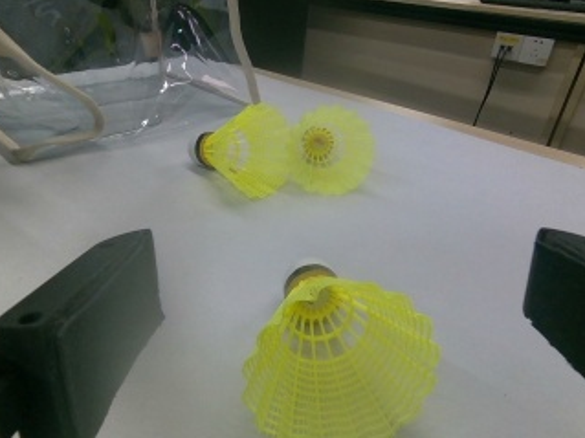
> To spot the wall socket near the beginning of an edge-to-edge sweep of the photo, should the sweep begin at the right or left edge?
right
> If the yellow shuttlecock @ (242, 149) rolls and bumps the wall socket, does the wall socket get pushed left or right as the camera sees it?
right
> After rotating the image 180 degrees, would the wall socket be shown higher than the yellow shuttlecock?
no
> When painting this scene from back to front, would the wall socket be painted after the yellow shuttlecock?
no
